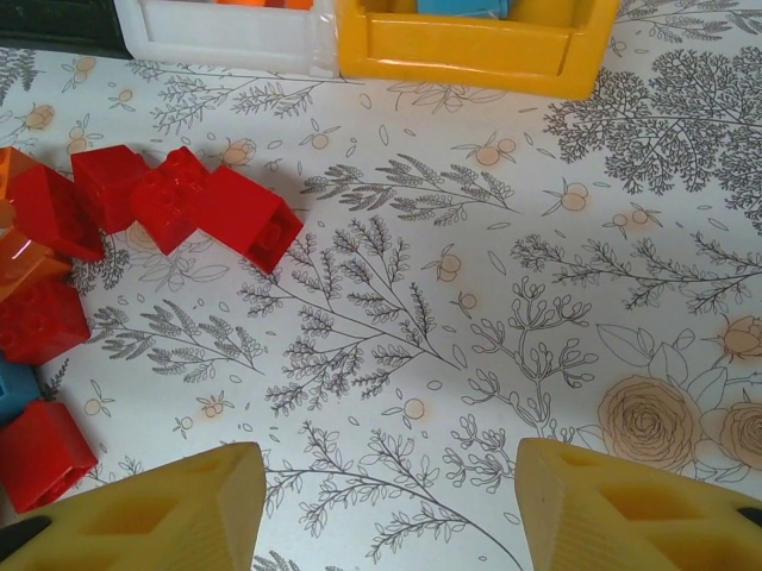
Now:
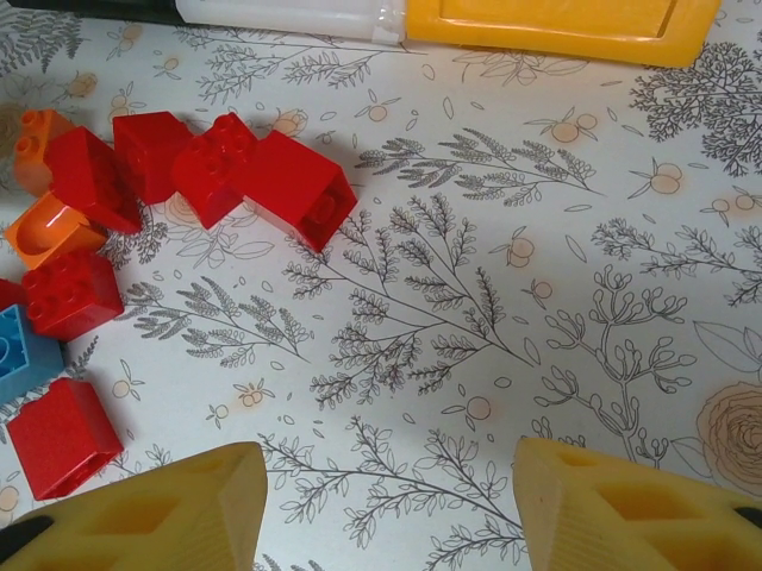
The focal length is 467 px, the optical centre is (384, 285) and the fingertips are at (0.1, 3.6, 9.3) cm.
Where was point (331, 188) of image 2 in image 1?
[277, 216]
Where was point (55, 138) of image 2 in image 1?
[16, 176]
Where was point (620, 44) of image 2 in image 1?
[527, 80]
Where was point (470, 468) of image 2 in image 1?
[408, 461]
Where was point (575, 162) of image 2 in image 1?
[496, 183]
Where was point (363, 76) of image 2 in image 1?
[306, 106]
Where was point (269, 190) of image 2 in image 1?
[220, 221]
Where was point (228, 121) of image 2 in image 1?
[180, 156]
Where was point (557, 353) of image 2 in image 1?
[481, 357]
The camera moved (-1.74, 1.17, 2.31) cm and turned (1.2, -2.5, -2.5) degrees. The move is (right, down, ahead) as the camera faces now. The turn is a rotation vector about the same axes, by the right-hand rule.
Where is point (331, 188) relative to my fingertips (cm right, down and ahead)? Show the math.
Same point in image 1: (277, 216)
Lens distortion: small
Without the rotation = (277, 216) rotated by (-1.2, 2.5, 2.5) degrees = (301, 222)
Parallax in y = 222 - 188 = 34 px
Pixels from centre = 222 - 285 = -63 px
Depth = (focal length * move down - pixels from centre * move ahead) / parallax = (467 * 1.17 - (-63) * 2.31) / 34 = (546.39 - (-145.53)) / 34 = 691.92 / 34 = 20.4 cm
Right of the camera = (x - centre x) * depth / focal length = (331 - 384) * 20.4 / 467 = -2.3 cm
Down from the camera = (y - centre y) * depth / focal length = (188 - 285) * 20.4 / 467 = -4.2 cm
From the fingertips = (right, down, depth) - fingertips = (-2.3, -4.2, 20.4) - (0.1, 3.6, 9.3) = (-2.4, -7.8, 11.1) cm
Between the fingers? no
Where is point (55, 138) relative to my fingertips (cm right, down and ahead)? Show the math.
Same point in image 1: (16, 176)
Lens distortion: small
Without the rotation = (16, 176) rotated by (-1.2, 2.5, 2.5) degrees = (54, 175)
Parallax in y = 175 - 138 = 37 px
Pixels from centre = 175 - 285 = -110 px
Depth = (focal length * move down - pixels from centre * move ahead) / parallax = (467 * 1.17 - (-110) * 2.31) / 37 = (546.39 - (-254.1)) / 37 = 800.49 / 37 = 21.6 cm
Right of the camera: about -15.5 cm
Down from the camera: about -6.9 cm
From the fingertips = (right, down, depth) - fingertips = (-15.5, -6.9, 21.6) - (0.1, 3.6, 9.3) = (-15.6, -10.5, 12.3) cm
Between the fingers? no
